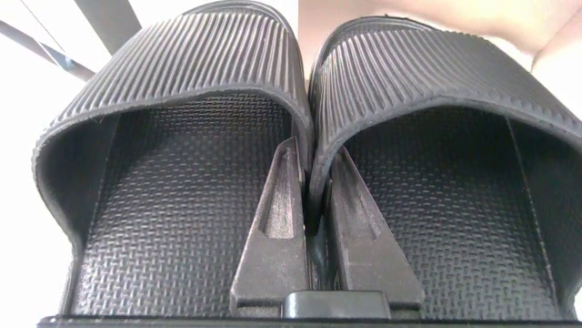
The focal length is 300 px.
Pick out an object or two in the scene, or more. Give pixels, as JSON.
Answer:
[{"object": "black slippers", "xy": [182, 83]}]

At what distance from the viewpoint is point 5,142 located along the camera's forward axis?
882mm
